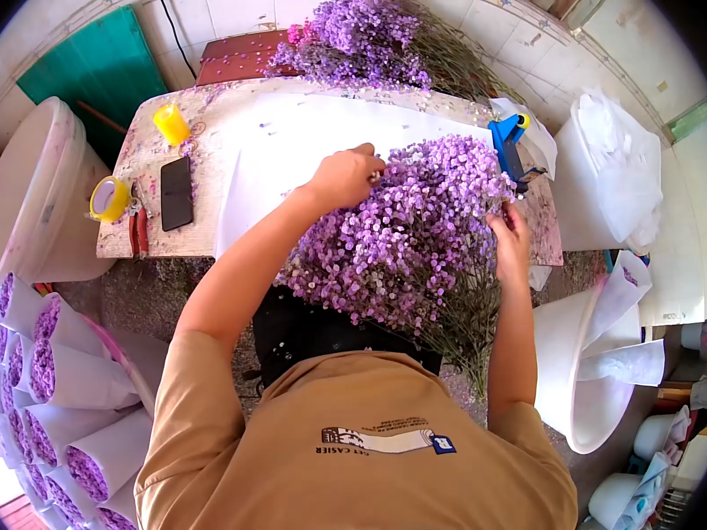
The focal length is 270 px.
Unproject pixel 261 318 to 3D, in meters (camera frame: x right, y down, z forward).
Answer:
(-0.195, 0.114, 0.548)

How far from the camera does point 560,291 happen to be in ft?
4.63

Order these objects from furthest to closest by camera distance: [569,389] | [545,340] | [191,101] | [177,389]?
[545,340] → [569,389] → [191,101] → [177,389]

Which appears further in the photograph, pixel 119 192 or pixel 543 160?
pixel 543 160

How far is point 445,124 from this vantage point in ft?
1.99

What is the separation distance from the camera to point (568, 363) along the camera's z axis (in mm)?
652

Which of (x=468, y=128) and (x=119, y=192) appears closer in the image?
(x=119, y=192)

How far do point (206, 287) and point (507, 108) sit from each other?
0.90m

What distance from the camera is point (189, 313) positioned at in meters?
0.27

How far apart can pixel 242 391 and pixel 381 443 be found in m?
0.99

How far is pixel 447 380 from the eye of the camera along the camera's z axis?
112.7cm

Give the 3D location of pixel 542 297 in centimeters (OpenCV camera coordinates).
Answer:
(113.7, 18.1, 133.6)

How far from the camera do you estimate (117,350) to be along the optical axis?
42.9 centimetres

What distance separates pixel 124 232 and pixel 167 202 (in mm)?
1305

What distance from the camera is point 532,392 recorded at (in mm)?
354

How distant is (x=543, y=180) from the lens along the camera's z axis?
0.66 m

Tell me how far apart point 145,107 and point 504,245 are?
0.94m

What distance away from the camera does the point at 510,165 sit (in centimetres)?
58.5

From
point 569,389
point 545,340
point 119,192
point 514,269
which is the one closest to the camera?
point 514,269

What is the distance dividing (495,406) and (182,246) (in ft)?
2.13

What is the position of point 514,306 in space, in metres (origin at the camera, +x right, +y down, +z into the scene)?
(0.256, 0.063, 0.374)

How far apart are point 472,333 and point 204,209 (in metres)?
0.64
